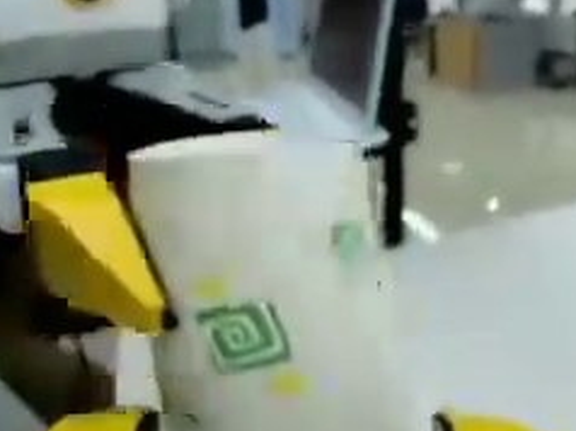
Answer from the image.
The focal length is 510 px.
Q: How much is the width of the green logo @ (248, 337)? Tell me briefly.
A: Roughly 15 millimeters.
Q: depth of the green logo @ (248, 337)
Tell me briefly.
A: Approximately 95 millimeters.
